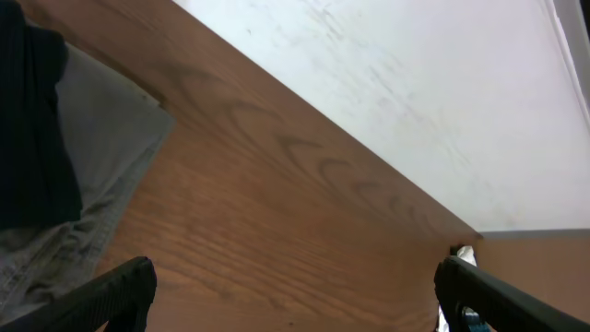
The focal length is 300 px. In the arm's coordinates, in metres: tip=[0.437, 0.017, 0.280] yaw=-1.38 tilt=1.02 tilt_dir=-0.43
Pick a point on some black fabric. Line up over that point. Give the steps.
Black fabric: at (40, 192)
Going straight down, the gripper lands at: (102, 262)
Gap right in the image: about -0.057 m
Gap up in the image: about 0.051 m
Image right, in the arm's axes = (cos(yaw), sin(yaw)) = (cos(-1.38), sin(-1.38)) = (0.190, -0.982)
Image up, in the arm's axes = (-sin(yaw), cos(yaw)) = (0.982, 0.190)
Move = gap right * image right + gap up * image up = -0.057 * (0.190, -0.982) + 0.051 * (0.982, 0.190) = (0.039, 0.066) m
Target = tip + move = (0.437, 0.017) + (0.039, 0.066) = (0.476, 0.083) m
Length of the move = sqrt(0.039^2 + 0.066^2) = 0.077 m
Lined up before moving (within 0.02 m)? 0.077 >= 0.02, so no
